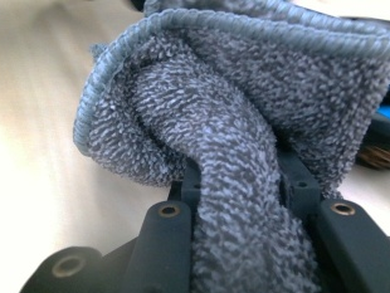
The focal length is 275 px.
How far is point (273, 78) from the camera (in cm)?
7.8
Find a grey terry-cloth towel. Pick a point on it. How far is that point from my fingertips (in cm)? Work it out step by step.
Where the fingertips would meet: at (236, 166), depth: about 11.2 cm
Grey terry-cloth towel: at (232, 107), depth: about 8.0 cm
Ahead = object depth - fingertip depth = 8.0 - 11.2 = -3.2 cm
Right of the fingertips: about -0.4 cm
Down from the fingertips: about -1.9 cm
Distance = sqrt(ahead^2 + right^2 + down^2) = sqrt((-3.2)^2 + (-0.4)^2 + (-1.9)^2) = 3.7 cm
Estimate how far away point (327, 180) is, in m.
0.089
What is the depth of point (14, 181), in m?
0.130
